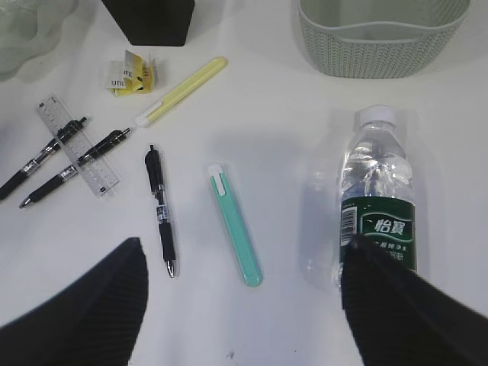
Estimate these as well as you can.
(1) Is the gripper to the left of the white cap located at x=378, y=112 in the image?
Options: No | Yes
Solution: Yes
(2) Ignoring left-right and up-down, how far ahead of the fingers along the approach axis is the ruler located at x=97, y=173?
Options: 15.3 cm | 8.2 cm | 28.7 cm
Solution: 28.7 cm
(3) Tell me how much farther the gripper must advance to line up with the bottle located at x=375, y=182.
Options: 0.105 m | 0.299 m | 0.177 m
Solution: 0.177 m
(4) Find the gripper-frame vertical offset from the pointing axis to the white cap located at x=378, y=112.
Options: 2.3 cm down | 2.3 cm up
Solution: 2.3 cm down
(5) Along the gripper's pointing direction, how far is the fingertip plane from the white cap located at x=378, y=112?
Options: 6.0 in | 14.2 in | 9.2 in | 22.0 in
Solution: 9.2 in
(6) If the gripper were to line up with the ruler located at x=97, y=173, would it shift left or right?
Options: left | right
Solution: left
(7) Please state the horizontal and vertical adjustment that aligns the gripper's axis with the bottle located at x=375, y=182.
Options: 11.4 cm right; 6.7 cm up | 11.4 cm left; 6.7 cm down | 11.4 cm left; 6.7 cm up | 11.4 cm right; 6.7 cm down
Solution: 11.4 cm right; 6.7 cm down
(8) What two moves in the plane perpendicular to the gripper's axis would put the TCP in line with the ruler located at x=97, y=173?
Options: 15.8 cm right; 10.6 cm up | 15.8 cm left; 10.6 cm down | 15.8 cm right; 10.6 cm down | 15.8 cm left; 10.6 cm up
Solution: 15.8 cm left; 10.6 cm down
